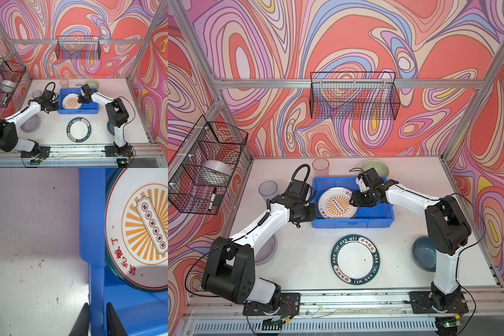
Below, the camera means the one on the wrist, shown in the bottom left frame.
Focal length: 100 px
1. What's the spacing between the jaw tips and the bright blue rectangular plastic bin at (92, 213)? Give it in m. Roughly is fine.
0.08 m
